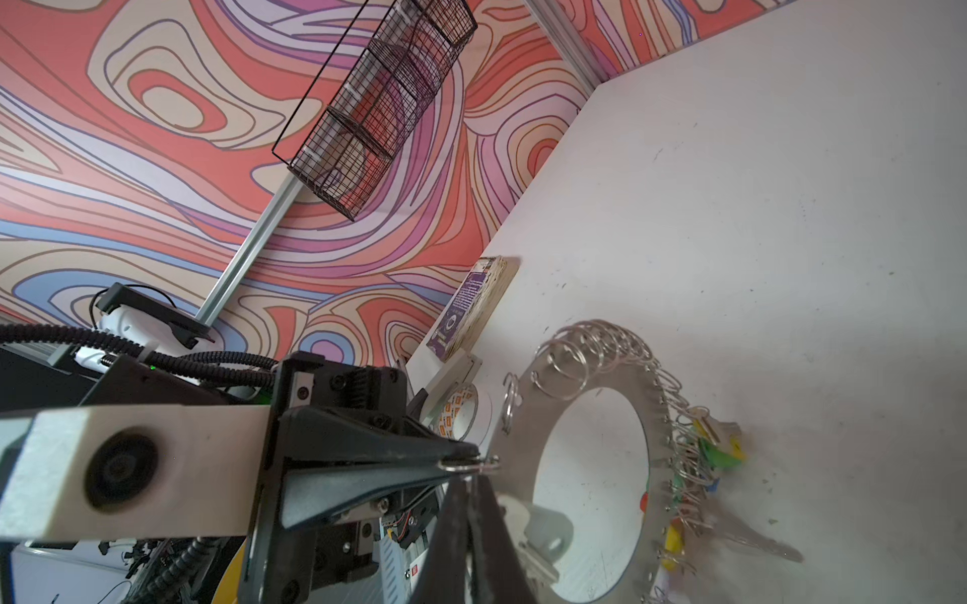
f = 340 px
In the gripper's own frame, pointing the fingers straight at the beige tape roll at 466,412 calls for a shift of 0.4 centimetres left and 24.4 centimetres down.
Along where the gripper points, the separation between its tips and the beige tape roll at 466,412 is 28.6 centimetres.
